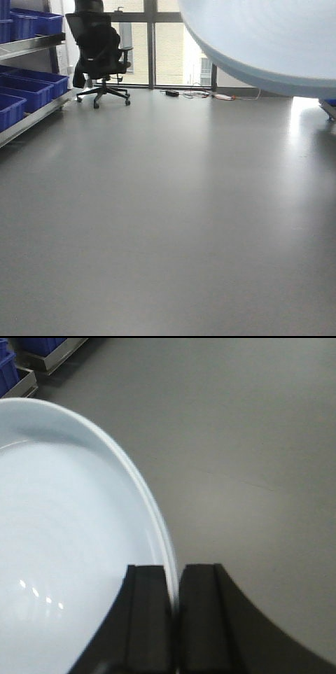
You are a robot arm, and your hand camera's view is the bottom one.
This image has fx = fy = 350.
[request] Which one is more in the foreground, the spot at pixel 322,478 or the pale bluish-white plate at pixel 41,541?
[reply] pale bluish-white plate at pixel 41,541
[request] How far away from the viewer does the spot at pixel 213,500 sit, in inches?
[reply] 55.8
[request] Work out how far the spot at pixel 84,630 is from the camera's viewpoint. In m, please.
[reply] 0.152
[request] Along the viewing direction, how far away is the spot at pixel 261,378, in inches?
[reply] 66.8
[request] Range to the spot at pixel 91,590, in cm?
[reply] 15.9
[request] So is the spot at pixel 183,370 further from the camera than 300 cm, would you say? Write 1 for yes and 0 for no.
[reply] 0
